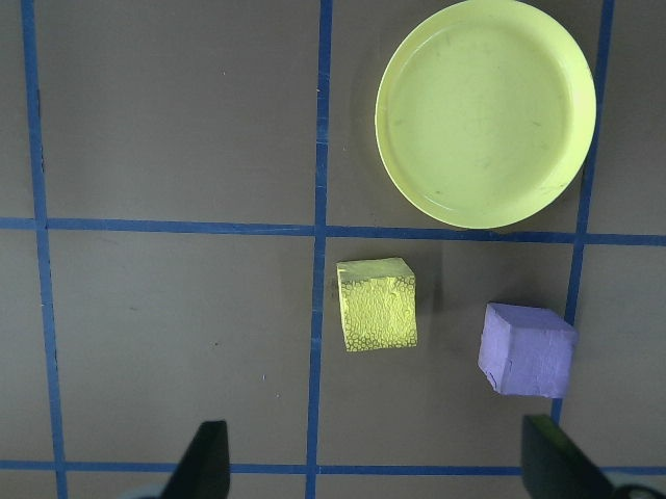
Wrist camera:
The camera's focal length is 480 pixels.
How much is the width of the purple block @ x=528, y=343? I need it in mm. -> 77 millimeters
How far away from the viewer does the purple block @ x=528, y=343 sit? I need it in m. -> 0.398 meters
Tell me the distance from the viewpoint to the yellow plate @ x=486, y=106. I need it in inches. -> 16.3 inches
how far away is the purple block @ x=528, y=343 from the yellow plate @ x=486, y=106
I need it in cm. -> 20.4 centimeters
